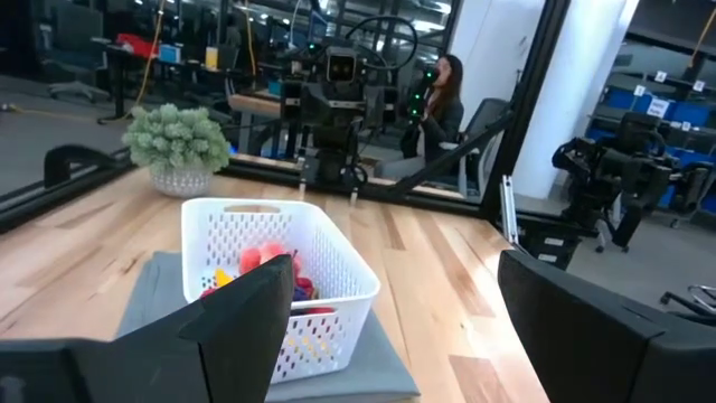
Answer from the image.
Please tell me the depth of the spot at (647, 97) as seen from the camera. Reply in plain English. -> 4.60 metres.
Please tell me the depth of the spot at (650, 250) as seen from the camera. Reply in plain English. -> 3.82 metres.
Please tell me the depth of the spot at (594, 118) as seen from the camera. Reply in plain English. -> 4.78 metres.
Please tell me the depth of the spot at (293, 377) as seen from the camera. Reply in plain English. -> 0.29 metres.
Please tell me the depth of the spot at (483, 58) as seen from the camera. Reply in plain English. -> 4.35 metres.
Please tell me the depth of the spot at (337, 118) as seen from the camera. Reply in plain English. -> 0.58 metres.
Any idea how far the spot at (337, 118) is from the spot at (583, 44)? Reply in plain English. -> I get 4.62 metres.
